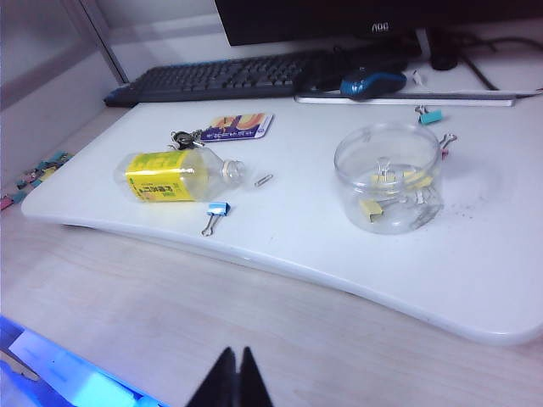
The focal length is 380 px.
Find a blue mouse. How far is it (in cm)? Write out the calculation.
Location: (362, 84)
Edge pixels: (341, 83), (405, 83)
Span in pixels = 405 − 341 = 64 px
Real span ≈ 9.2 cm
Distance = focal length × real span / span in pixels = 380 × 9.2 / 64 = 54.6 cm
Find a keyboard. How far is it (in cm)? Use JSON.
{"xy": [276, 75], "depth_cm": 67.0}
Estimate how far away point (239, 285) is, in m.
0.460
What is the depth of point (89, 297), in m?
0.515
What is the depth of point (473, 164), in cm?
41.7
